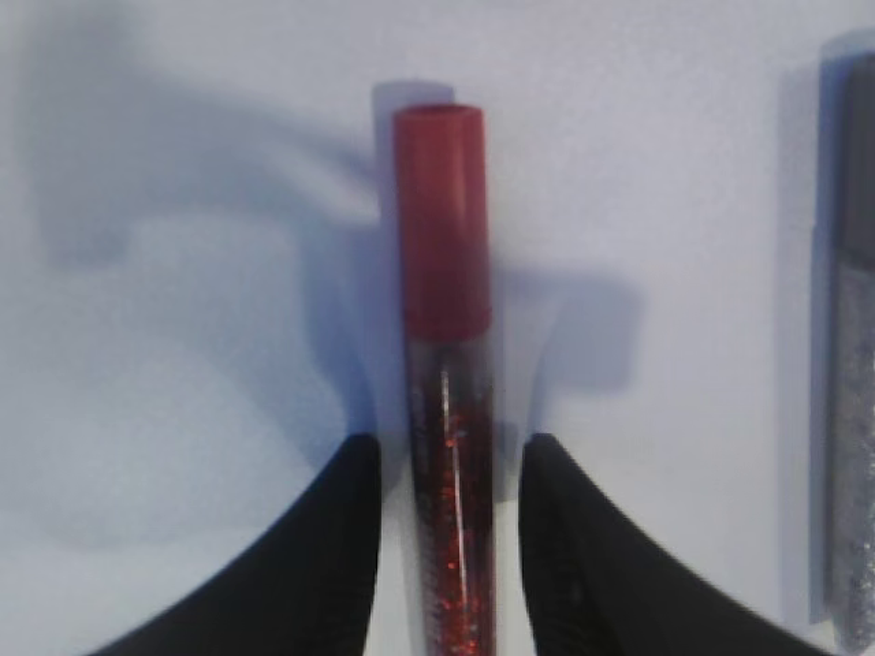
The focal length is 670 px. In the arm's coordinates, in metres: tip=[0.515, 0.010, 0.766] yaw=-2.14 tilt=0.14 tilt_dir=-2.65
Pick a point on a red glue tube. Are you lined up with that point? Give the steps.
Red glue tube: at (447, 397)
Going straight down, the gripper lands at: (450, 482)
Error right in the picture ≈ -0.002 m
Error up in the picture ≈ 0.024 m
Picture right, in the arm's axes = (cos(yaw), sin(yaw)) = (cos(-2.14), sin(-2.14)) = (-0.539, -0.842)
Picture up, in the arm's axes = (-sin(yaw), cos(yaw)) = (0.842, -0.539)
Move = error right × picture right + error up × picture up = -0.002 × (-0.539, -0.842) + 0.024 × (0.842, -0.539) = (0.021, -0.011) m
Goal = tip + move = (0.515, 0.010) + (0.021, -0.011) = (0.536, -0.001) m
Distance to move = √(0.021² + (-0.011)²) = 0.024 m
Lined up (within 0.02 m)? 0.024 ≥ 0.02, so no
